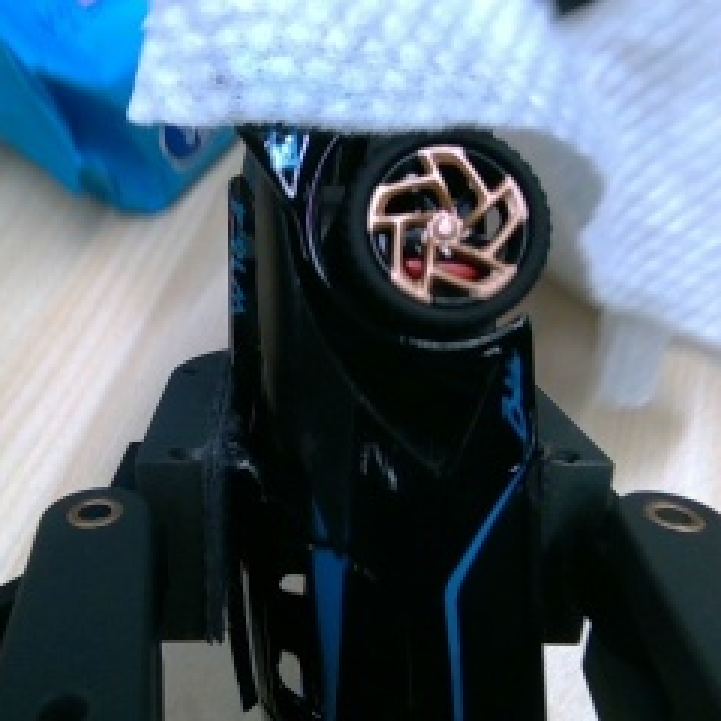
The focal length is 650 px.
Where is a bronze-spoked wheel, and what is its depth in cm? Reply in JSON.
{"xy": [443, 247], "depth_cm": 7.0}
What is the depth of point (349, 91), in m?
0.07
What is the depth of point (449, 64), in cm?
7.5
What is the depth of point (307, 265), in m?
0.07
